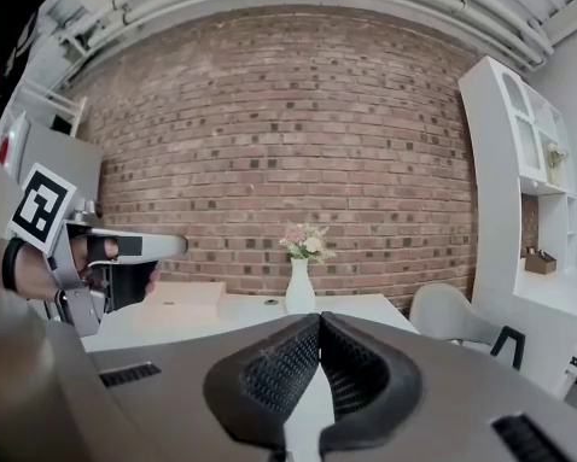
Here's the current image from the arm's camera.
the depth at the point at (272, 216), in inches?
32.1 inches
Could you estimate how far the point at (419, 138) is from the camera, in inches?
28.1 inches
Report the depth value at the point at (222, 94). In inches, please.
32.3 inches
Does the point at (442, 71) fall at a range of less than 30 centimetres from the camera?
no
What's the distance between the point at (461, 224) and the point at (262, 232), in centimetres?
103.8 centimetres
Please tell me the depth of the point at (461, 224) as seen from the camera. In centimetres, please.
70.5 centimetres
